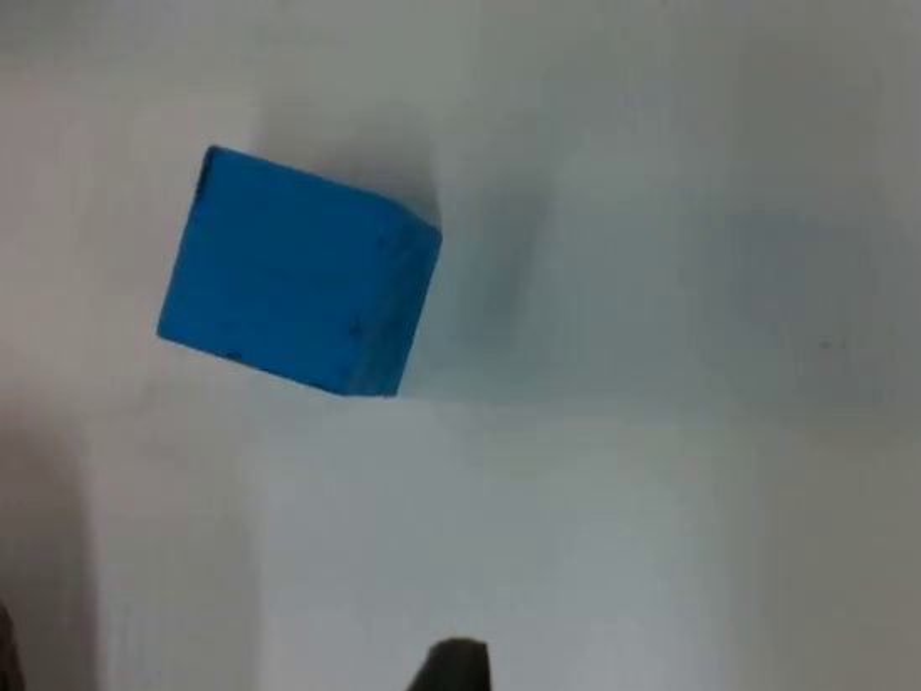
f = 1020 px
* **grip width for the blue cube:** 63 mm
